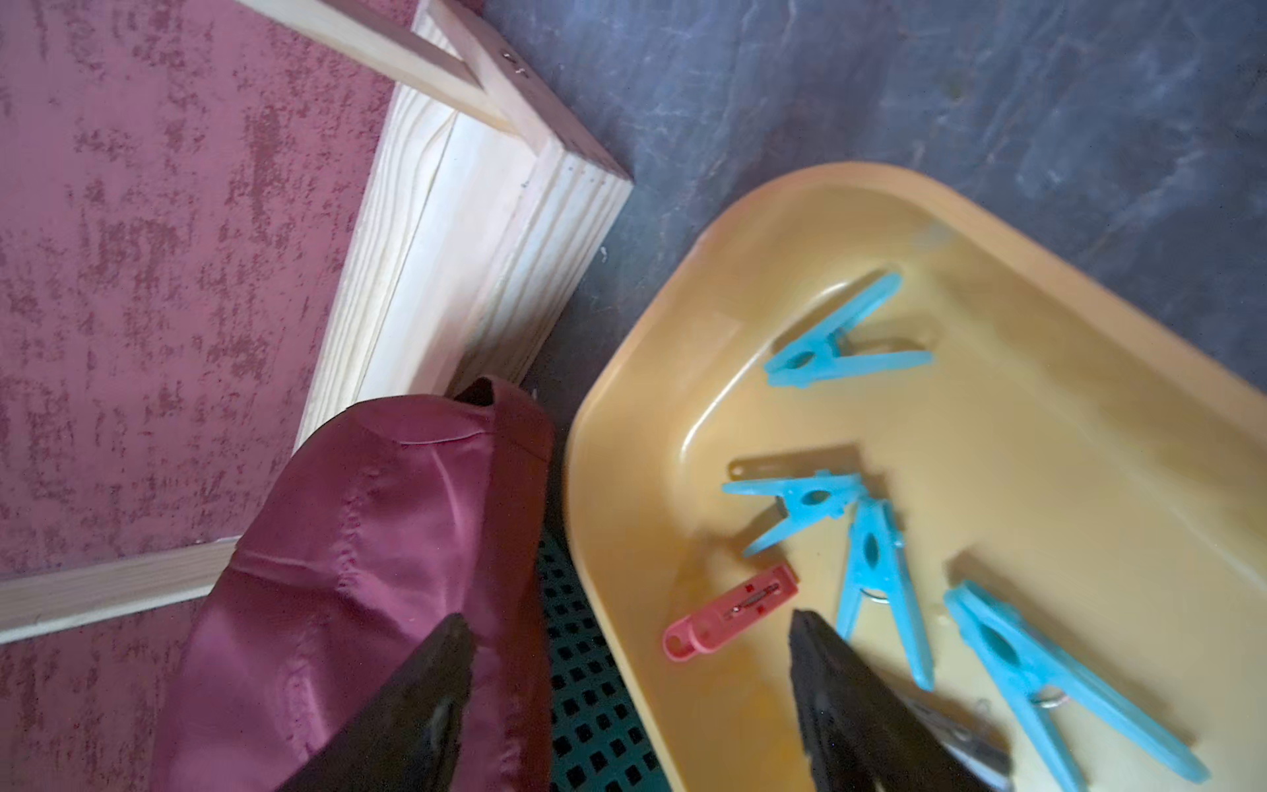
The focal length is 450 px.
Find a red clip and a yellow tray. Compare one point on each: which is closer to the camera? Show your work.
Red clip: at (729, 609), depth ~ 15.9 cm
Yellow tray: at (1029, 480), depth ~ 13.4 cm
Compare the depths: 13.4 < 15.9
Closer: yellow tray
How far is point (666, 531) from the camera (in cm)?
20.5
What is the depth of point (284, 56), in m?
0.336
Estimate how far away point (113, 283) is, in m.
0.392
